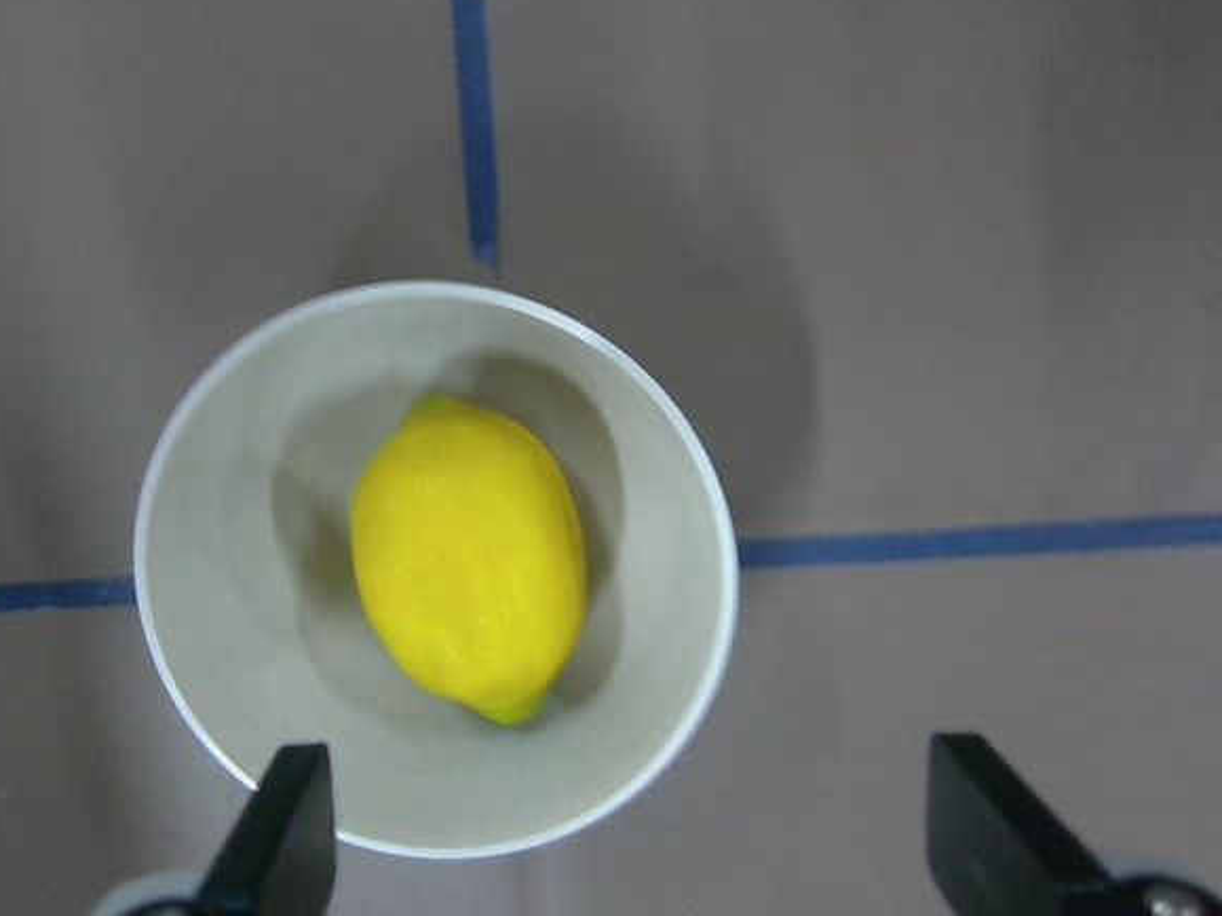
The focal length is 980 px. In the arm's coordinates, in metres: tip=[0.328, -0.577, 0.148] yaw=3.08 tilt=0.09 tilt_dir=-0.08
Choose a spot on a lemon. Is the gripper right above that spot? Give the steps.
Lemon: at (465, 520)
Going straight down, the gripper lands at: (634, 552)
Gap right in the image: about -0.043 m
Gap up in the image: about 0.019 m
Image right, in the arm's axes = (cos(yaw), sin(yaw)) = (cos(3.08), sin(3.08)) = (-0.998, 0.062)
Image up, in the arm's axes = (-sin(yaw), cos(yaw)) = (-0.062, -0.998)
Move = gap right * image right + gap up * image up = -0.043 * (-0.998, 0.062) + 0.019 * (-0.062, -0.998) = (0.042, -0.022) m
Target = tip + move = (0.328, -0.577) + (0.042, -0.022) = (0.370, -0.599) m
Distance to move = sqrt(0.042^2 + (-0.022)^2) = 0.047 m
Lined up (within 0.02 m)? 0.047 >= 0.02, so no
